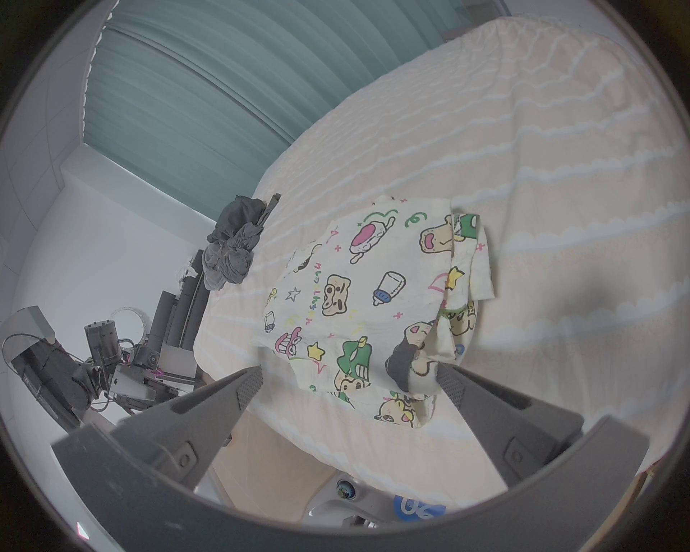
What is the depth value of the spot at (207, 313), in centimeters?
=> 79.4 centimeters
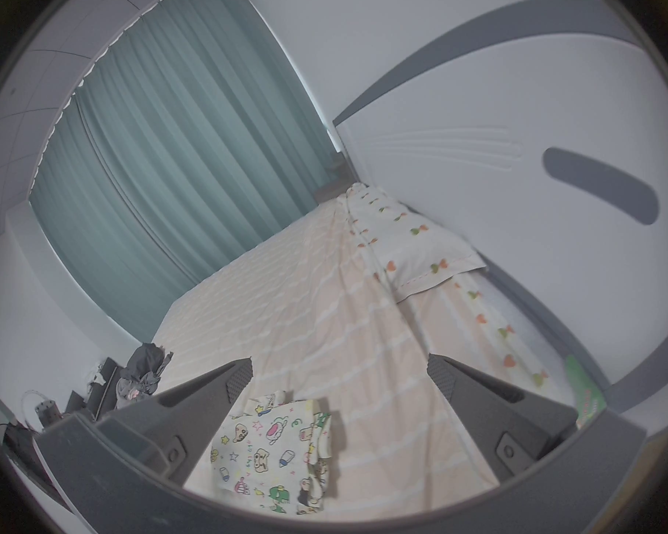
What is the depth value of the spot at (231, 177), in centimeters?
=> 131.7 centimeters
